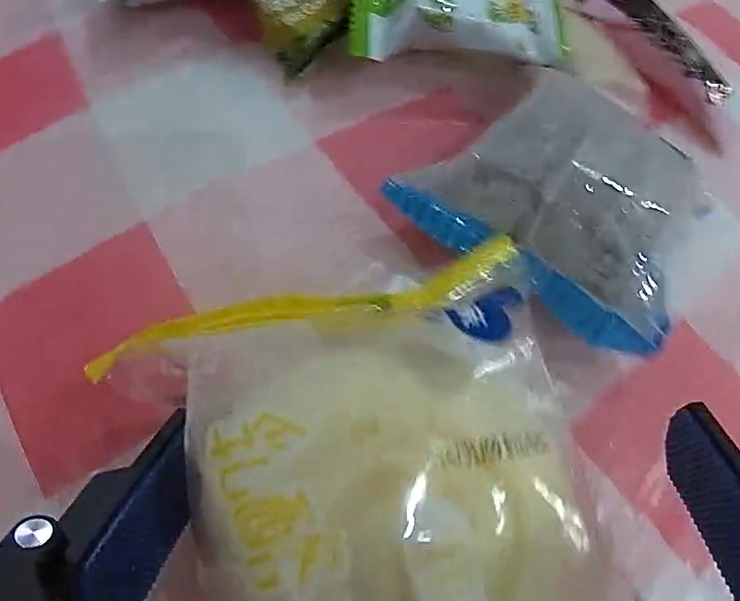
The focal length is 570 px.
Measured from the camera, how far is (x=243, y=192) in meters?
0.158

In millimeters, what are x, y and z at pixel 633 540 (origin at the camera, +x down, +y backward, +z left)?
(60, -119, -62)

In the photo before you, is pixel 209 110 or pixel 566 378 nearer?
pixel 566 378

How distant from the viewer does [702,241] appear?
0.551 ft

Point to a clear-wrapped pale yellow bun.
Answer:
(402, 501)

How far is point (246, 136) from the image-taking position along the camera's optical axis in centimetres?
16.8

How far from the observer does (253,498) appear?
0.269 ft

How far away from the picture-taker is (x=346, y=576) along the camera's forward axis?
0.076 metres

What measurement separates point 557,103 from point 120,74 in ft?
0.485

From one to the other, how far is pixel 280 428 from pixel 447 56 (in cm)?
16.3

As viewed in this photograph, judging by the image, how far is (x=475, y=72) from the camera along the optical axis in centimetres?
19.5

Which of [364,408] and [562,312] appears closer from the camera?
[364,408]

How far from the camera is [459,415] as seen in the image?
84 mm

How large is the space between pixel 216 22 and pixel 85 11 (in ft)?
0.204

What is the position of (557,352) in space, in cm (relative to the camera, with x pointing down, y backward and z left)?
(1.4, -14.3, -4.9)

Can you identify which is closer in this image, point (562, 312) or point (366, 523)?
point (366, 523)

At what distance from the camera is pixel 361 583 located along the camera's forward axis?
0.076 meters

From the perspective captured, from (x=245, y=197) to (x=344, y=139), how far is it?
3.7 cm
